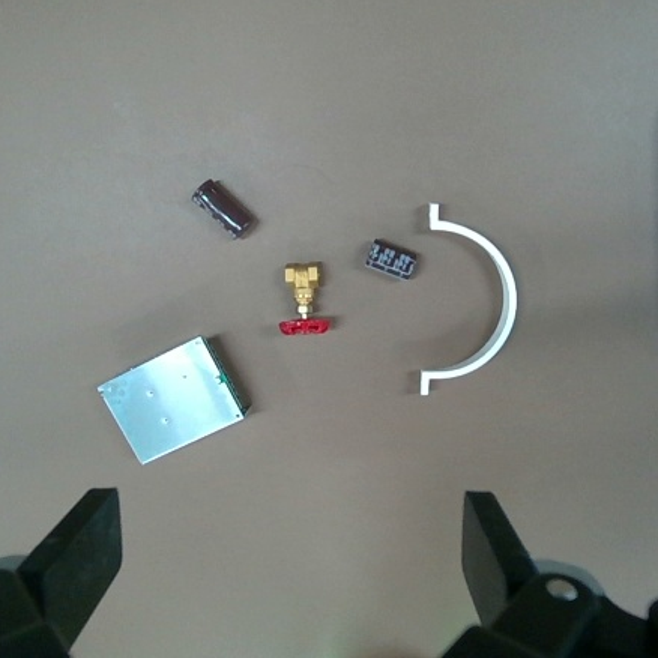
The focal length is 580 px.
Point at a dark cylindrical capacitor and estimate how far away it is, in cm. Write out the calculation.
Pixel: (211, 196)
Edges: (200, 185), (247, 232)
Size in pixels = sqrt((247 - 200)**2 + (232 - 185)**2) = 66 px
Real size ~ 6.6 cm
Distance from the camera = focal length * real size / size in pixels = 580 * 6.6 / 66 = 58.0 cm
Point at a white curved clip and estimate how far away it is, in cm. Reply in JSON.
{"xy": [508, 316], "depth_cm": 59.0}
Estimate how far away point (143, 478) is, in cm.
67.6
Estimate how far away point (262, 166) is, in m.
0.606
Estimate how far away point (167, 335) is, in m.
0.644
